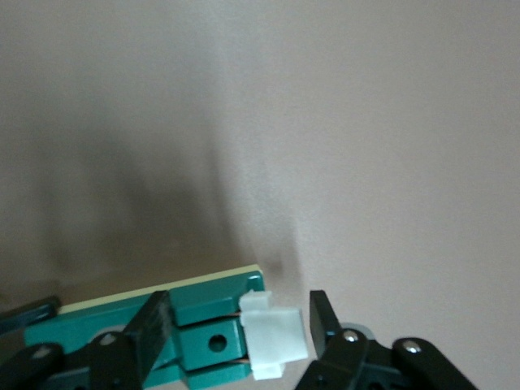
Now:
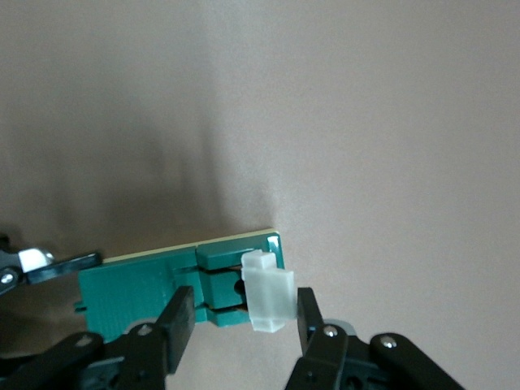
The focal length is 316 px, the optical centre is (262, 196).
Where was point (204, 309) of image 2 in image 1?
[176, 367]
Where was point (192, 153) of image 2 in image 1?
[162, 182]
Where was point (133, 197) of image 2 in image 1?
[95, 234]
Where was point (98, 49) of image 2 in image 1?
[51, 67]
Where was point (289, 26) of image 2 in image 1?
[270, 38]
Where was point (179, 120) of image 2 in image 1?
[147, 146]
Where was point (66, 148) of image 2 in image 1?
[14, 180]
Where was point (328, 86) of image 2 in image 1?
[315, 104]
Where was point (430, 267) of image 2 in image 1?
[430, 300]
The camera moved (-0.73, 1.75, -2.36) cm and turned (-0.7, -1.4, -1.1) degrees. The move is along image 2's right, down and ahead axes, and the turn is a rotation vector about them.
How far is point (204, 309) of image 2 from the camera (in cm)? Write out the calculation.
In image 1: (176, 367)
Lens distortion: small
Without the rotation = (176, 367) rotated by (0.7, 1.4, 1.1) degrees = (182, 359)
Parallax in y = 359 − 309 = 50 px
Pixels from centre = 359 − 196 = 163 px
Depth = (focal length × move down − pixels from centre × move ahead) / parallax = (316 × 1.75 − 163 × (-2.36)) / 50 = (553 − (-384.68)) / 50 = 937.68 / 50 = 18.8 cm
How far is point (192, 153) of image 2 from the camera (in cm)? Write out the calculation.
In image 1: (162, 182)
Lens distortion: small
Without the rotation = (162, 182) rotated by (0.7, 1.4, 1.1) degrees = (171, 176)
Parallax in y = 176 − 153 = 23 px
Pixels from centre = 176 − 196 = -20 px
Depth = (focal length × move down − pixels from centre × move ahead) / parallax = (316 × 1.75 − (-20) × (-2.36)) / 23 = (553 − 47.2) / 23 = 505.8 / 23 = 22.0 cm
